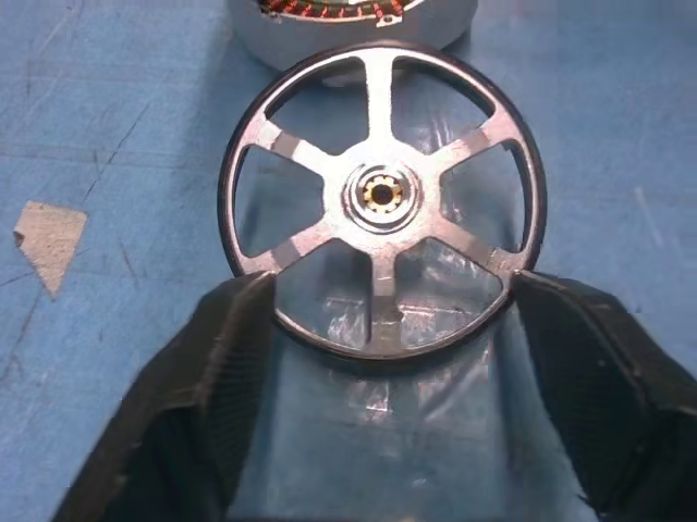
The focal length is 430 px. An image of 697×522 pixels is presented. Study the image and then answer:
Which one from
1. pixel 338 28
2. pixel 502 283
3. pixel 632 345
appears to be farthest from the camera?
pixel 338 28

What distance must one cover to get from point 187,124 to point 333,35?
0.203ft

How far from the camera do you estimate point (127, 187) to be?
14.3 centimetres

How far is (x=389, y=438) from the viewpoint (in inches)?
4.19

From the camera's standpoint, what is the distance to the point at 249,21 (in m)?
0.133

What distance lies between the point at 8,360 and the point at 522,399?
5.69 inches

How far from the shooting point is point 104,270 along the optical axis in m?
0.132

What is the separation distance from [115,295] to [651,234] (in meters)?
0.160

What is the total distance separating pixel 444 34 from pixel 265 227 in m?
0.087

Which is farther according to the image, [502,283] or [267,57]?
[267,57]

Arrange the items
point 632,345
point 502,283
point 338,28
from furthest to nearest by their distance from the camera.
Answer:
1. point 338,28
2. point 502,283
3. point 632,345

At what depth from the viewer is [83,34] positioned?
173 millimetres

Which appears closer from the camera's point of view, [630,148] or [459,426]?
[459,426]

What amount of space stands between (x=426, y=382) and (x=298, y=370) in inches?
1.32

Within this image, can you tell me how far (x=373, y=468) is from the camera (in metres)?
0.104

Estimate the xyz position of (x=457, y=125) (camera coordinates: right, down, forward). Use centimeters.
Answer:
(3.6, -4.6, 14.0)

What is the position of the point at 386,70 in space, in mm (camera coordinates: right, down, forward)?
(10, -51, 112)

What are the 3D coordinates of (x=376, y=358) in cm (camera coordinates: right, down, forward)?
(0.7, 2.3, 10.5)

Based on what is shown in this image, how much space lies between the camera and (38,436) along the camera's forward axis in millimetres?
114

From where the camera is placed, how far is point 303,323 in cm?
11.9

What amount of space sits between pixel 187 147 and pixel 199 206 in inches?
0.99

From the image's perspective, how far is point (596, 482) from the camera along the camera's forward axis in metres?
0.069

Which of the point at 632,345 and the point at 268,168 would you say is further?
the point at 268,168
